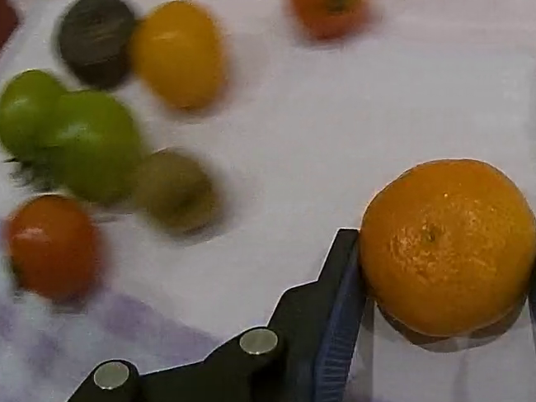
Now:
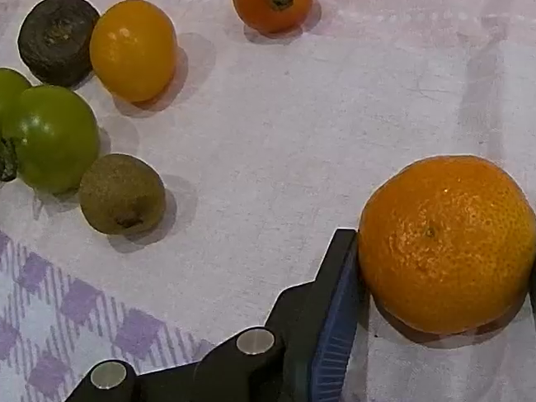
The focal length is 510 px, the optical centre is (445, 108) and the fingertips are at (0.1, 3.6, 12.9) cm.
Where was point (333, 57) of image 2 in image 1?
[392, 63]
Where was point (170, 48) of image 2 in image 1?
[220, 51]
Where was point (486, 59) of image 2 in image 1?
out of view
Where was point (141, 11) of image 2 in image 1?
[188, 13]
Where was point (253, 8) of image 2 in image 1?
[308, 12]
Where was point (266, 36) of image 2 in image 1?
[322, 41]
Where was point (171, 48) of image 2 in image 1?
[221, 51]
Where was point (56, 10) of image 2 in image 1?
[94, 8]
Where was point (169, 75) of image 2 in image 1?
[220, 79]
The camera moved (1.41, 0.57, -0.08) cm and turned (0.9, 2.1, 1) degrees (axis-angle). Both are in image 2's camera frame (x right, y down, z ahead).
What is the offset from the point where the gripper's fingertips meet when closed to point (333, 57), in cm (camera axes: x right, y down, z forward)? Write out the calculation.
Same point in image 1: (392, 63)
Lens distortion: small
Corrected for the turn = (392, 63) rotated by (-0.9, -2.1, -1) degrees = (372, 72)
Shift in x = 372 − 333 = 39 px
Pixels from centre = 372 − 445 = -73 px
Depth = (focal length × move right − pixels from centre × move ahead) / shift = (510 × 1.41 − (-73) × (-0.08)) / 39 = (719.1 − 5.84) / 39 = 713.26 / 39 = 18.3 cm
Right of the camera = (x − centre x) × depth / focal length = (333 − 445) × 18.3 / 510 = -4.0 cm
Down from the camera = (y − centre y) × depth / focal length = (57 − 108) × 18.3 / 510 = -1.8 cm
Offset = (right, down, depth) − fingertips = (-4.0, -1.8, 18.3) − (0.1, 3.6, 12.9) = (-4.1, -5.4, 5.4) cm
Would closing now pinch that exact spot? no
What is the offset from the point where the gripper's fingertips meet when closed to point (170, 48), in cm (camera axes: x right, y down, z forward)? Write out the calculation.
Same point in image 1: (220, 51)
Lens distortion: too large to triangulate
Depth by eye ≈ 15.8 cm
Right of the camera ≈ -9.6 cm
Down from the camera ≈ -2.1 cm
Offset = (right, down, depth) − fingertips = (-9.6, -2.1, 15.8) − (0.1, 3.6, 12.9) = (-9.7, -5.7, 2.9) cm
Would closing now pinch that exact spot? no
